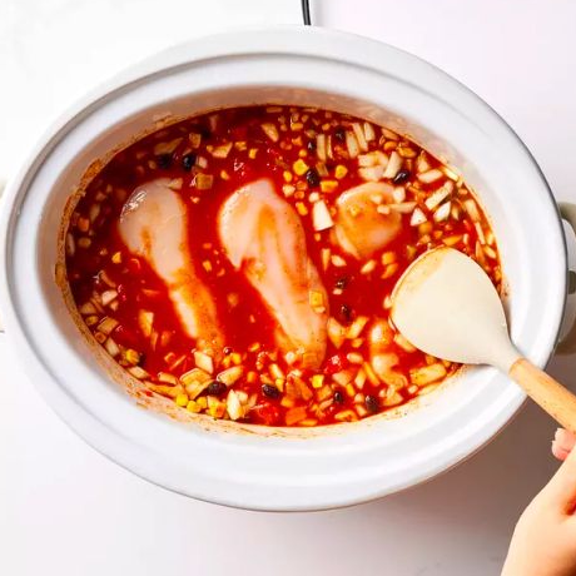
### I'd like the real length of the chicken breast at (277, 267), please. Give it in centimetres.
13.6 cm

